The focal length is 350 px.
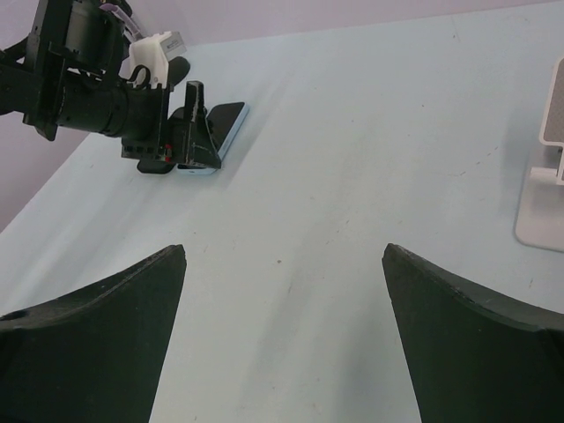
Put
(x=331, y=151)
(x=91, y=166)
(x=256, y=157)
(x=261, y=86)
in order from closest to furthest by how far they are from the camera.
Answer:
1. (x=331, y=151)
2. (x=256, y=157)
3. (x=261, y=86)
4. (x=91, y=166)

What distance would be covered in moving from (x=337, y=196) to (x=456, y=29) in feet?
1.043

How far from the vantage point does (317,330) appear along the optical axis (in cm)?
31.8

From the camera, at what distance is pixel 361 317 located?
0.310 metres

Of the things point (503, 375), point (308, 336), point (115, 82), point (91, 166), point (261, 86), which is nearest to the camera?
point (503, 375)

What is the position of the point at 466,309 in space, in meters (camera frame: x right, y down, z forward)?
(0.043, 0.023, 0.081)

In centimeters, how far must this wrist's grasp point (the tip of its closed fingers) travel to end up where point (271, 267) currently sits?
23.0

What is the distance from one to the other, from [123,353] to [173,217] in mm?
404

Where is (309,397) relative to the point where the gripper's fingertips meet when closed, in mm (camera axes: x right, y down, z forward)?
(21, 138, 138)

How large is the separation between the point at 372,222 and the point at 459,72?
0.244 metres

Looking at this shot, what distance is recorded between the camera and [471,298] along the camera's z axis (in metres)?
0.087

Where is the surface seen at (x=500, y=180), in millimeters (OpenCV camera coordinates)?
(211, -33, 335)

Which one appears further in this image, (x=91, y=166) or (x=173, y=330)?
(x=91, y=166)

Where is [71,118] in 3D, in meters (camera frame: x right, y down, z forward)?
(-0.206, -0.092, 0.328)

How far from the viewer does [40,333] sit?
2.53 inches

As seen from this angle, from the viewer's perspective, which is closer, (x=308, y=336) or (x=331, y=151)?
(x=308, y=336)

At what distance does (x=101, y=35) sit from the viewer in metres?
0.325

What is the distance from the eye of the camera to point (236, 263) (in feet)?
1.301

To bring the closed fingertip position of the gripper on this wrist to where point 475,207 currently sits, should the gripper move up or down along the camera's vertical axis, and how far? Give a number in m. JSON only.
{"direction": "up", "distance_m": 0.023}

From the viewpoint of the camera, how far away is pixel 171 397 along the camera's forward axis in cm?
33.3

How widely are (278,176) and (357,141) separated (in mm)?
110

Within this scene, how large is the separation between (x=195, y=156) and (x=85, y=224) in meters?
0.251

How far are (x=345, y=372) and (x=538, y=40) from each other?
45.2 cm

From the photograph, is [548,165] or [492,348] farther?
[548,165]

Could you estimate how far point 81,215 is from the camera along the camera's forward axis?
57.0 cm

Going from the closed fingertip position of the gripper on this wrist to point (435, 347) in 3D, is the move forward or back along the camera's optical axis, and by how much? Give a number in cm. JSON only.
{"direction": "back", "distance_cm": 5.1}

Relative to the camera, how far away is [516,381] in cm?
6.4
